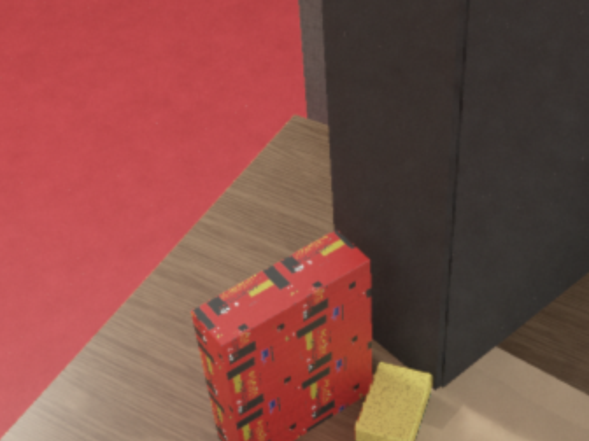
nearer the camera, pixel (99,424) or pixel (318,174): Pixel (99,424).
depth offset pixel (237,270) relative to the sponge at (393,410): 0.196m.
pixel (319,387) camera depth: 1.053m.
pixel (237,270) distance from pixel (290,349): 0.294m.
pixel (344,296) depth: 0.984m.
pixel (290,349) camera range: 0.980m.
